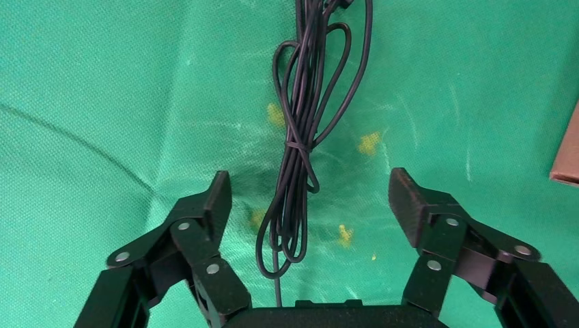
The point at column 377, row 260 — depth in centimeters? -> 18.4 centimeters.
how far away is the point at column 142, row 216 from the camera in this shot
In centimeters, please. -> 15.5 centimeters.
What's farther from the viewpoint: the point at column 377, row 229 or the point at column 343, row 28? -> The point at column 377, row 229.
